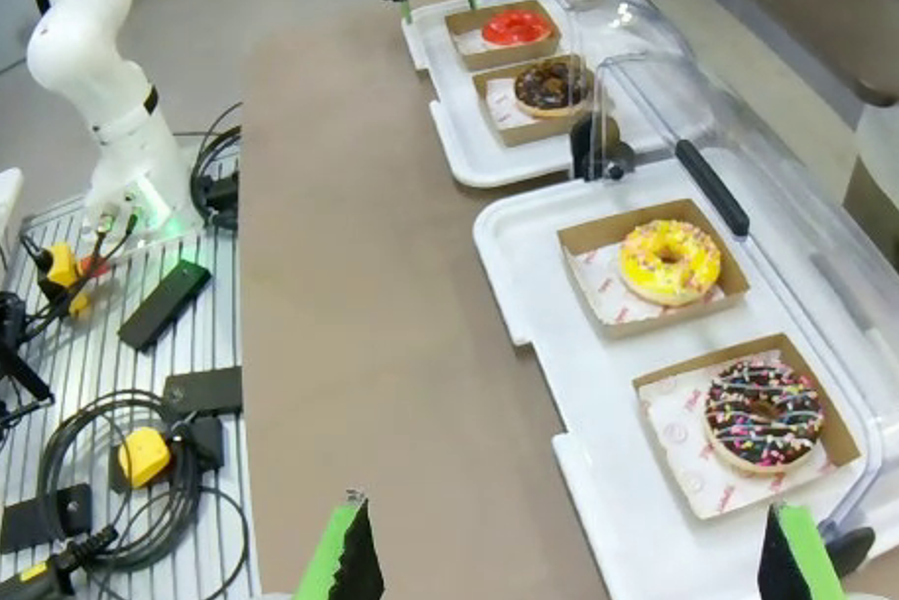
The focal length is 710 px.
Q1. In this photo, which way must the yellow donut located at 667,258 travel vertically to reach the sprinkled donut located at 764,408: up or down?
A1. down

Q2. Check this for me: is the yellow donut located at 667,258 narrower than 4 centimeters?
A2. No

Q3. If the sprinkled donut located at 764,408 were picked up and set down at the brown paper box located at 595,235, which way would it have moved across the image: left or right?
A3. left

Q4. Considering only the image's vertical axis, to reach the white tray located at 681,573, which way does the sprinkled donut located at 764,408 need to move?
A4. down

Q5. In this photo, which way must the white tray located at 681,573 travel vertically to reach the brown paper box located at 595,235: up or down?
A5. up

